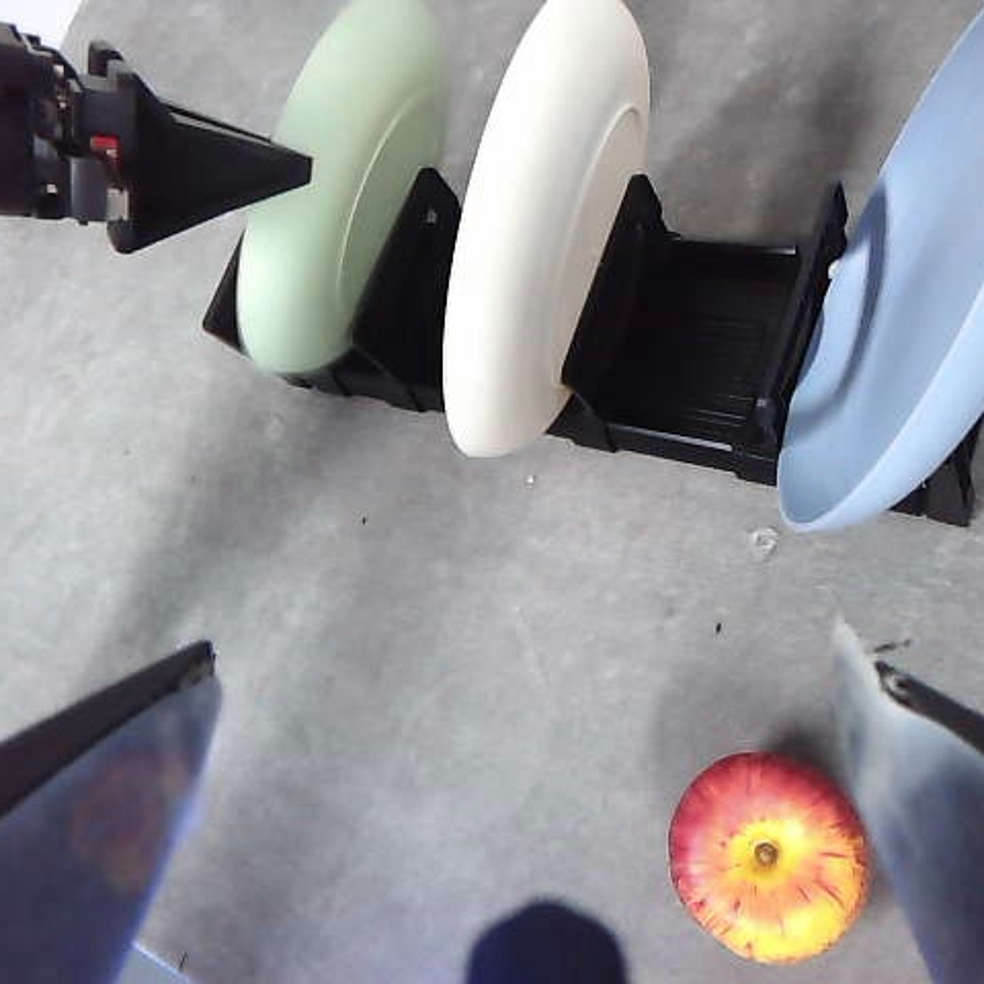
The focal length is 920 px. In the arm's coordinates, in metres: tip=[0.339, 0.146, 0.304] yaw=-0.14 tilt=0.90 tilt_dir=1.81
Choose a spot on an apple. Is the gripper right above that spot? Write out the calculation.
Apple: at (769, 841)
Where the gripper would land: (798, 823)
Offset right in the image ≈ -0.011 m
Offset up in the image ≈ -0.006 m
Image right, in the arm's axes = (cos(yaw), sin(yaw)) = (cos(-0.14), sin(-0.14)) = (0.990, -0.140)
Image up, in the arm's axes = (-sin(yaw), cos(yaw)) = (0.140, 0.990)
Move = offset right · image right + offset up · image up = -0.011 · (0.990, -0.140) + (-0.006) · (0.140, 0.990) = (-0.012, -0.004) m
New position = tip + move = (0.339, 0.146) + (-0.012, -0.004) = (0.327, 0.142) m
Distance to move = √((-0.012)² + (-0.004)²) = 0.013 m
Lined up (within 0.02 m)? 0.013 < 0.02, so yes
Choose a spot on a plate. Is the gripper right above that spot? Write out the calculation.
Plate: at (560, 158)
Where the gripper would land: (798, 823)
Offset right in the image ≈ -0.036 m
Offset up in the image ≈ 0.202 m
Image right, in the arm's axes = (cos(yaw), sin(yaw)) = (cos(-0.14), sin(-0.14)) = (0.990, -0.140)
Image up, in the arm's axes = (-sin(yaw), cos(yaw)) = (0.140, 0.990)
Move = offset right · image right + offset up · image up = -0.036 · (0.990, -0.140) + 0.202 · (0.140, 0.990) = (-0.007, 0.205) m
New position = tip + move = (0.339, 0.146) + (-0.007, 0.205) = (0.332, 0.351) m
Distance to move = √((-0.007)² + 0.205²) = 0.205 m
Lined up (within 0.02 m)? 0.205 ≥ 0.02, so no
